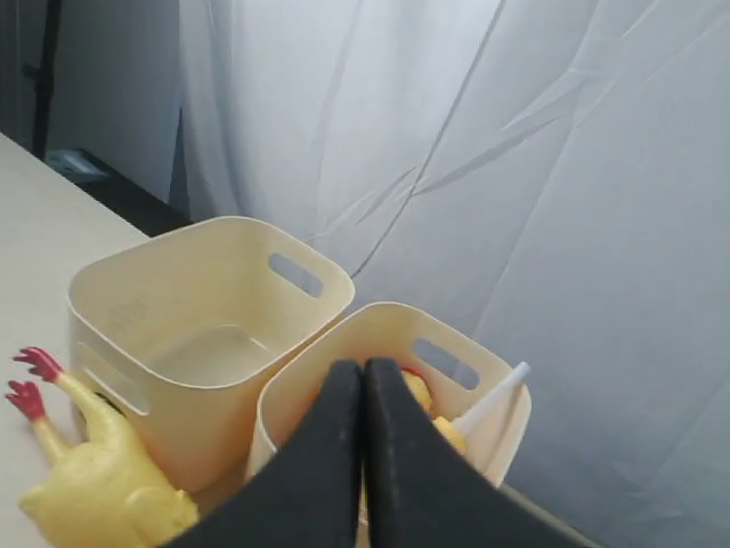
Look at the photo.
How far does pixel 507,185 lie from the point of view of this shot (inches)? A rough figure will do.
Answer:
~25 in
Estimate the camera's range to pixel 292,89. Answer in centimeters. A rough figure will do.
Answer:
~78 cm
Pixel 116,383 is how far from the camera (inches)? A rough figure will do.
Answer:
~17 in
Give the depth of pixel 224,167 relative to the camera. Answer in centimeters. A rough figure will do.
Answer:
~97 cm
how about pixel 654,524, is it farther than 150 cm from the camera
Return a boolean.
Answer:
false
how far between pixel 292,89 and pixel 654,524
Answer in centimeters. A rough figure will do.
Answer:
~71 cm
